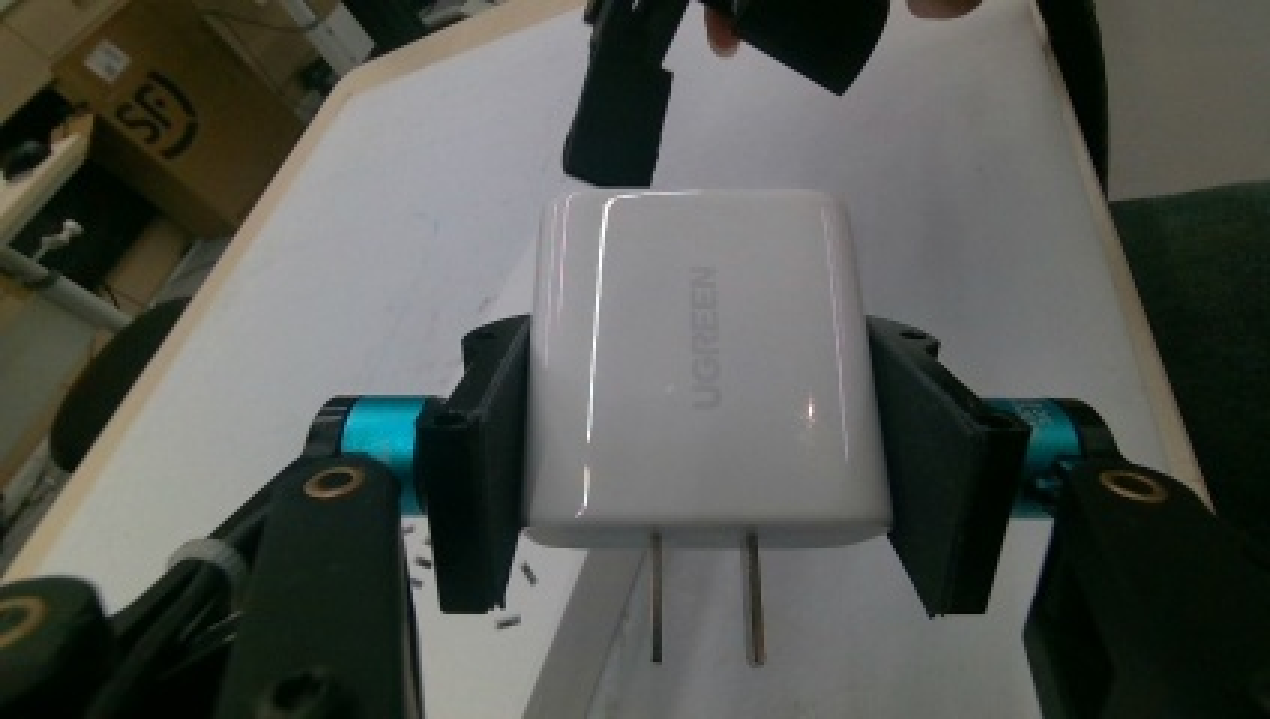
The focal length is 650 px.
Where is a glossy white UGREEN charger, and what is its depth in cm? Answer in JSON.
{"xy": [708, 441], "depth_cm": 8.5}
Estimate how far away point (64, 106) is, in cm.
189.9
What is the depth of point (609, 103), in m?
0.17
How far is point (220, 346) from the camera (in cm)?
40.8
